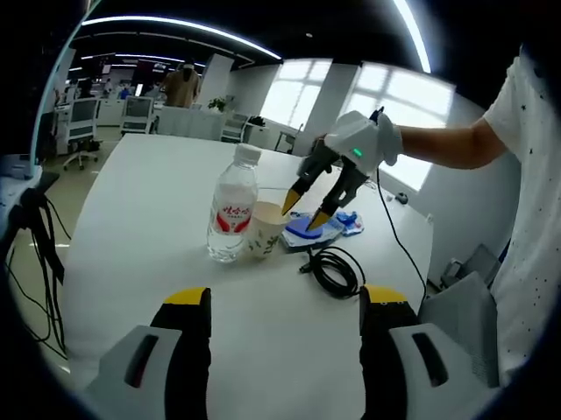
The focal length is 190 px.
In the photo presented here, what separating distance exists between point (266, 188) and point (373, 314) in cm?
55.5

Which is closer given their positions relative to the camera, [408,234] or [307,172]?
[307,172]

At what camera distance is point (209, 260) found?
0.26 m

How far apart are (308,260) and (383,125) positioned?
10.83 inches

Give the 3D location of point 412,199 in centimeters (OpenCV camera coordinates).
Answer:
(174.3, -12.9, 210.2)

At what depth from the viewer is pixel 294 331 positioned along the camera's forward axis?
20.4 cm

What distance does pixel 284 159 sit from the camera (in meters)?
1.14

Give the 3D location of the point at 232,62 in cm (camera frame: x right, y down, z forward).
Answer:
(-170.2, -471.1, 438.8)

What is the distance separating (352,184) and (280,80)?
4770mm

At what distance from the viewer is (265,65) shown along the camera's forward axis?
413.0cm

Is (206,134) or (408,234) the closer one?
(408,234)

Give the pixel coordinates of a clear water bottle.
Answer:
(233, 210)

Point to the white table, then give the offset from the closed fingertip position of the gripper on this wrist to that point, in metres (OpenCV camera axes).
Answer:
(158,201), offset (-0.269, -0.065, 0.201)

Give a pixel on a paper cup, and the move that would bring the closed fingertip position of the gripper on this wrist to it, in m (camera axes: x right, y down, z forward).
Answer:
(266, 229), offset (-0.027, -0.019, 0.150)

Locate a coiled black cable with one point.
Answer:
(337, 269)

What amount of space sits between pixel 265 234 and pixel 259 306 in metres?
0.11

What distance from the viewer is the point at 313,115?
317.0 centimetres

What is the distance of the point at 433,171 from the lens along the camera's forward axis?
72.56 inches

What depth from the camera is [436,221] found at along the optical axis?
6.108ft

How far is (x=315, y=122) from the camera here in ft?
10.35

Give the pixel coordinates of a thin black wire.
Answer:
(397, 239)

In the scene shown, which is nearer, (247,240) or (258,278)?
(258,278)
